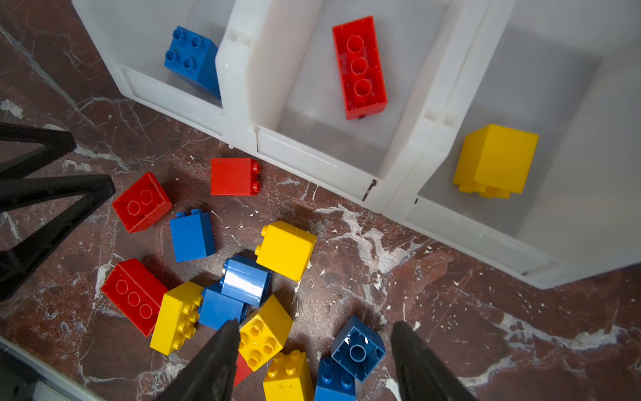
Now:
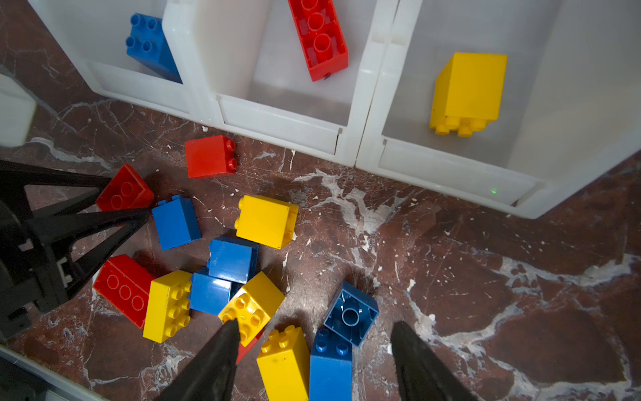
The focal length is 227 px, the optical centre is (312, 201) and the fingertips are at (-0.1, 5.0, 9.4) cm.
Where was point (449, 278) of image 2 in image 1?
[452, 325]
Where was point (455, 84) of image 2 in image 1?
[487, 154]
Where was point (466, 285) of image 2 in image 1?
[467, 334]
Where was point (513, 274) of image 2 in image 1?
[512, 330]
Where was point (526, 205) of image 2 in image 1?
[536, 277]
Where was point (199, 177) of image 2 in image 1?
[221, 195]
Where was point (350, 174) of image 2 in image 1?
[371, 214]
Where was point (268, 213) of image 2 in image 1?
[292, 247]
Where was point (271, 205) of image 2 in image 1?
[295, 238]
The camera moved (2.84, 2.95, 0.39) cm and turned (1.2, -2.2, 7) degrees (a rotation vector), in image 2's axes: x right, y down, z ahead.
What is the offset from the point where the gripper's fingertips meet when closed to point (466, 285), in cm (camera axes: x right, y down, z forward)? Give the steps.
In image 1: (467, 334)
Lens distortion: small, but non-square pixels can throw off triangulation
Depth ≈ 18.1 cm
Right of the camera ≈ 12.3 cm
Down from the camera ≈ 6.3 cm
From the fingertips = (right, down, depth) - fingertips = (12.3, 6.3, 18.1) - (-0.1, 5.0, 9.4) = (12.4, 1.3, 8.7) cm
Between the fingers? no
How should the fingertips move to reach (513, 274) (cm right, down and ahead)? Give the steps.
In image 1: (512, 330)
Lens distortion: small, but non-square pixels can throw off triangulation
Depth ≈ 17.5 cm
Right of the camera ≈ 15.6 cm
Down from the camera ≈ 5.3 cm
From the fingertips = (right, down, depth) - fingertips = (15.6, 5.3, 17.5) - (-0.1, 5.0, 9.4) = (15.7, 0.3, 8.1) cm
Between the fingers? no
